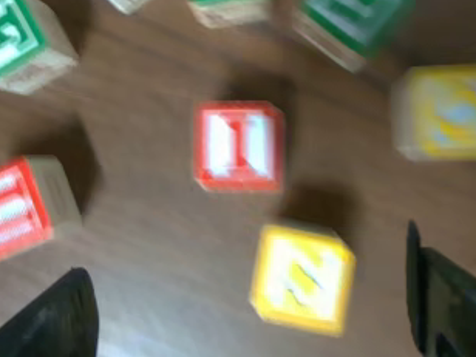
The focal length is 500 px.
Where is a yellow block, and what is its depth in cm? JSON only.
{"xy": [306, 261], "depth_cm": 17.8}
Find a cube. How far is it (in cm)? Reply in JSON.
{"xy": [17, 200], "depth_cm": 18.7}
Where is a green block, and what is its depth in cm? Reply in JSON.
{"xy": [357, 3], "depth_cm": 18.7}
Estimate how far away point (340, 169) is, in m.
0.211
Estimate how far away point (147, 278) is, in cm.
21.2
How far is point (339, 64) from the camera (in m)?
0.215
